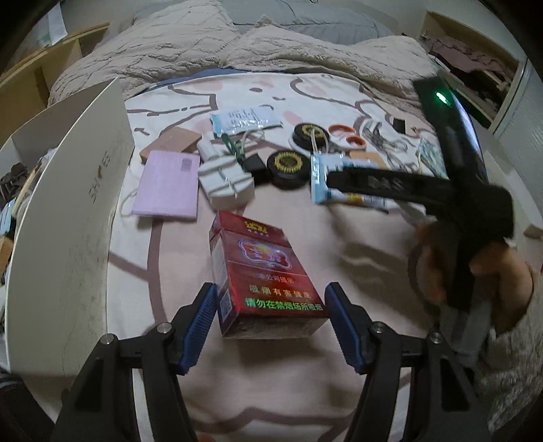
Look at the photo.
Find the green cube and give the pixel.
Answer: no green cube in view
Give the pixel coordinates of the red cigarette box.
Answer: <265, 279>
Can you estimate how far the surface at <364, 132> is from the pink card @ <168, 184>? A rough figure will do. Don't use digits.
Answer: eleven inches
